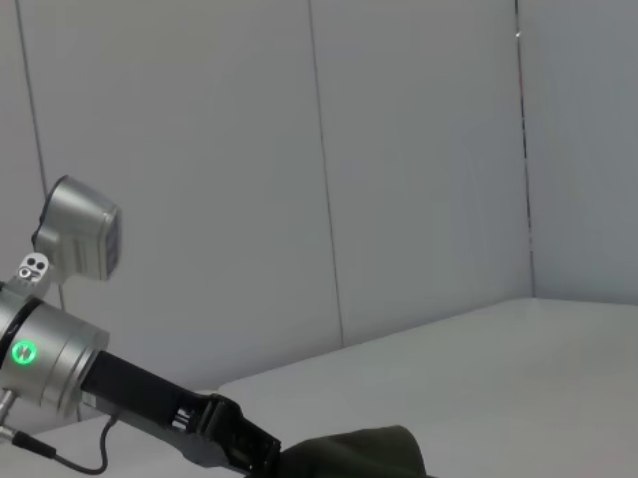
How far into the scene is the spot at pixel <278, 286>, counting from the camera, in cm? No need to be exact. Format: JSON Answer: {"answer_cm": 107}
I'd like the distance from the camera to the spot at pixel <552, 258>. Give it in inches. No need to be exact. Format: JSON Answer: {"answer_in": 51}
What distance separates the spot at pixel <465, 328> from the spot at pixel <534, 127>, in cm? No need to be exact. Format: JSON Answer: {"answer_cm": 34}
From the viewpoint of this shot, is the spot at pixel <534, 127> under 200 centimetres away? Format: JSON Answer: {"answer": true}
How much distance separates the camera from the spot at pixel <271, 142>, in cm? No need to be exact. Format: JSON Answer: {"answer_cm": 105}
